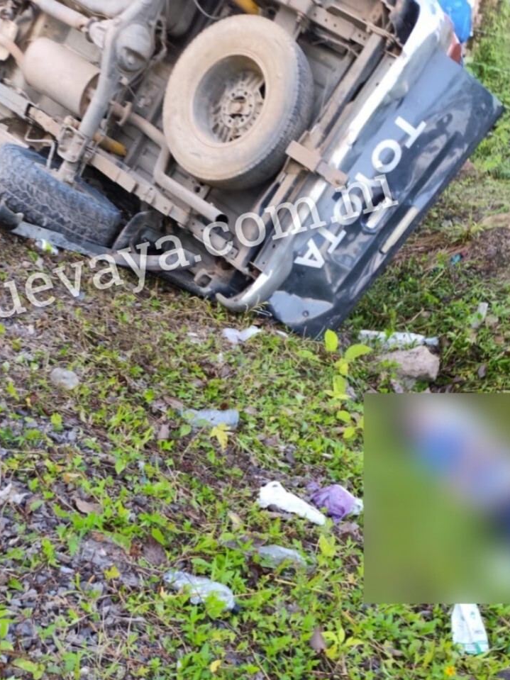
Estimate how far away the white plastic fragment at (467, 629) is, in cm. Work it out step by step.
Endpoints: (464, 603), (472, 654)
True size ≈ 17.7 cm
Apparent size = √((472 − 464)² + (654 − 603)²) = 52 px
Focal length ≈ 790 px
Depth = focal length × true size ÷ apparent size = 790 × 17.7 ÷ 52 = 268.9 cm
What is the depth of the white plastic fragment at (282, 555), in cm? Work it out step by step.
Endpoints: (258, 555), (304, 557)
True size ≈ 16.7 cm
Apparent size = √((304 − 258)² + (557 − 555)²) = 46 px
Depth = focal length × true size ÷ apparent size = 790 × 16.7 ÷ 46 = 286.8 cm
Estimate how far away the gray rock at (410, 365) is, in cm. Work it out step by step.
Endpoints: (381, 356), (439, 367)
True size ≈ 33.7 cm
Apparent size = √((439 − 381)² + (367 − 356)²) = 59 px
Depth = focal length × true size ÷ apparent size = 790 × 33.7 ÷ 59 = 451.2 cm
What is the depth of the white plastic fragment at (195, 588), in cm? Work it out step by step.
Endpoints: (164, 581), (234, 598)
True size ≈ 23.8 cm
Apparent size = √((234 − 164)² + (598 − 581)²) = 72 px
Depth = focal length × true size ÷ apparent size = 790 × 23.8 ÷ 72 = 261.1 cm
